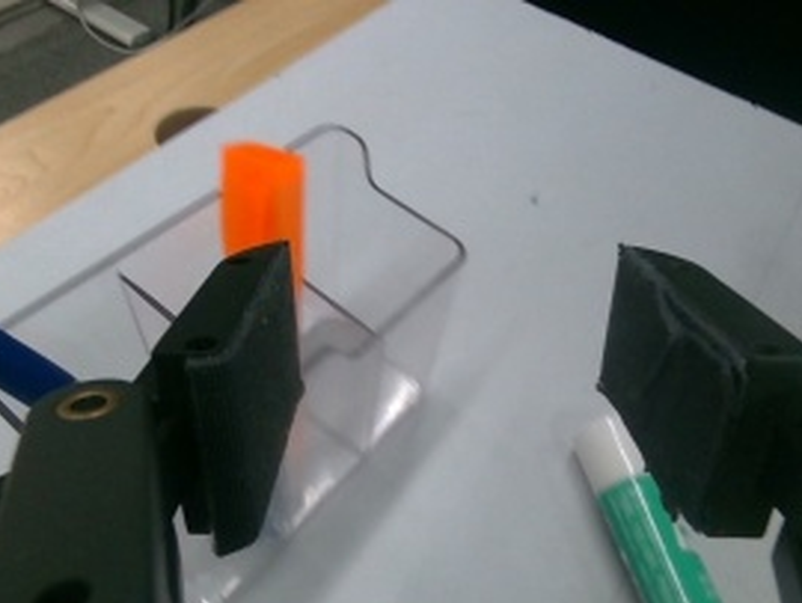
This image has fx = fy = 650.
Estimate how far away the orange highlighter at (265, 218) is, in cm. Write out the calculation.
Real size: about 2.2 cm
Opposite edges: (221, 218), (301, 218)
Size in pixels = 301 - 221 = 80 px
Distance from the camera = focal length * real size / size in pixels = 650 * 2.2 / 80 = 17.9 cm
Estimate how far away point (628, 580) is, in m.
0.24
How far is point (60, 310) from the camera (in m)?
0.16
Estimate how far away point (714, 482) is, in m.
0.09
